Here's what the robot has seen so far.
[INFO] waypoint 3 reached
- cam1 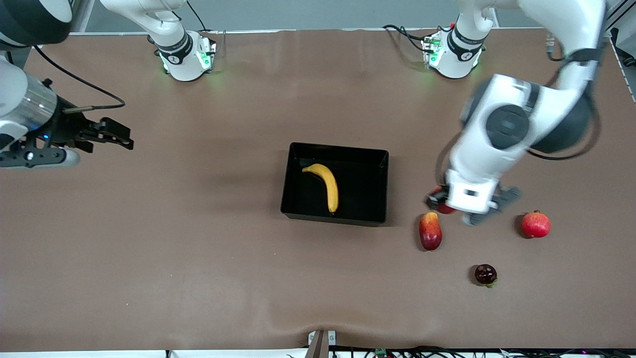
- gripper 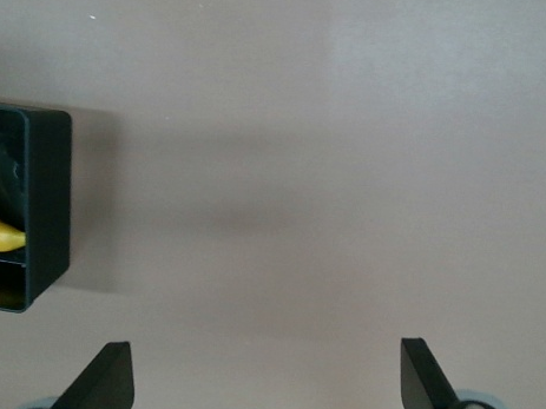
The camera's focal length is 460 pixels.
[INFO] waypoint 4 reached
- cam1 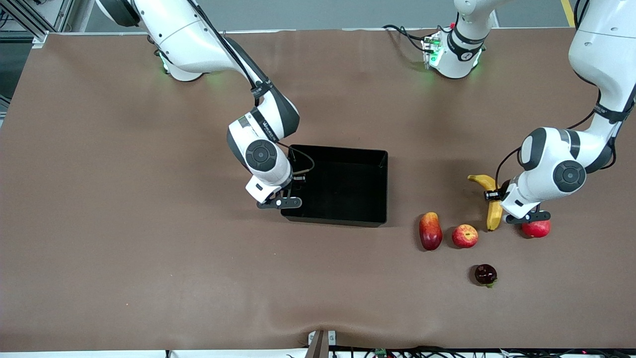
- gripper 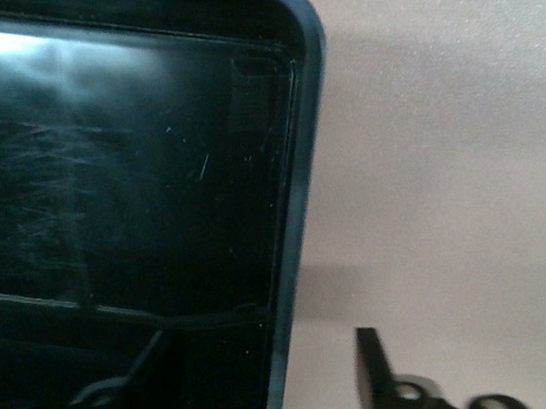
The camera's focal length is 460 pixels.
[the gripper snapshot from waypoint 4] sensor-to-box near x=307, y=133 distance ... 3.5 inches
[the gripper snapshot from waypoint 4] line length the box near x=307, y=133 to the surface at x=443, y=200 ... 4.8 inches
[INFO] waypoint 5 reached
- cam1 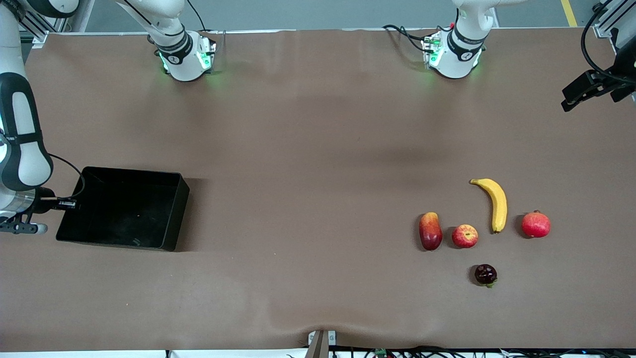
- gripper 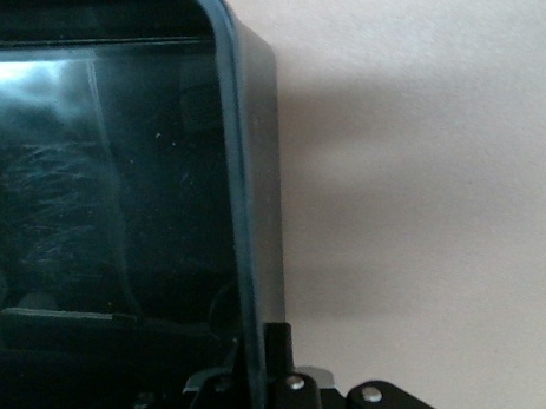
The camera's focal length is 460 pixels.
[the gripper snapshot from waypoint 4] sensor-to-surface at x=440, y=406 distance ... 4.5 inches
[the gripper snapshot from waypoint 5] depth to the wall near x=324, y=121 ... 8.1 inches
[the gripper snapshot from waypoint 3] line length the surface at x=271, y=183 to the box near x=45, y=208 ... 10.7 inches
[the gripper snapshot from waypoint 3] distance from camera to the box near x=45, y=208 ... 22.0 inches
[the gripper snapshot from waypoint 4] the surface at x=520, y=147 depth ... 7.1 inches
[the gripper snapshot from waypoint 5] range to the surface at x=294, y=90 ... 8.0 inches
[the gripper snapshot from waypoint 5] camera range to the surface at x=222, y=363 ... 9.3 inches
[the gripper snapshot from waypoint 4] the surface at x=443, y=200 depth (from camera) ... 7.5 inches
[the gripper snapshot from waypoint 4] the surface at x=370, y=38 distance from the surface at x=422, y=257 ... 3.8 inches
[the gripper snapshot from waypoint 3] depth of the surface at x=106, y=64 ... 22.5 inches
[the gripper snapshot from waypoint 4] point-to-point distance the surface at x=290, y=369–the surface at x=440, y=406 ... 4.6 inches
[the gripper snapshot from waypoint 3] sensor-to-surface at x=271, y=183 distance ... 22.8 inches
